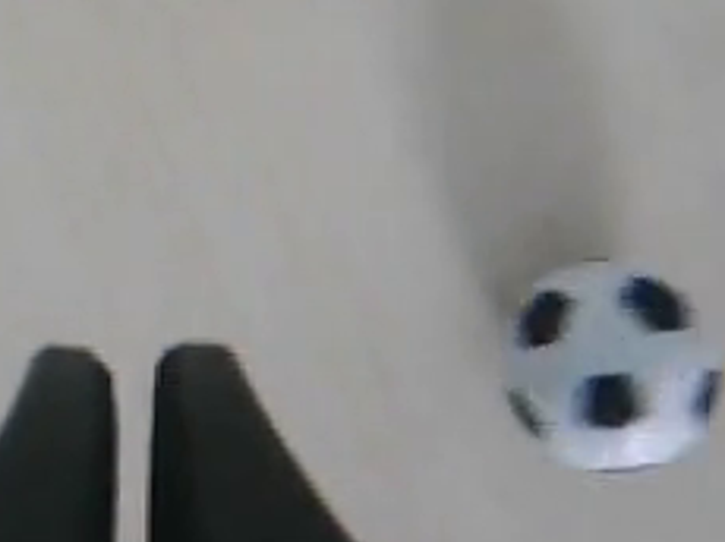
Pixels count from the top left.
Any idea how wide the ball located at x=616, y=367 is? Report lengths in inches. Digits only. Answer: 1.5
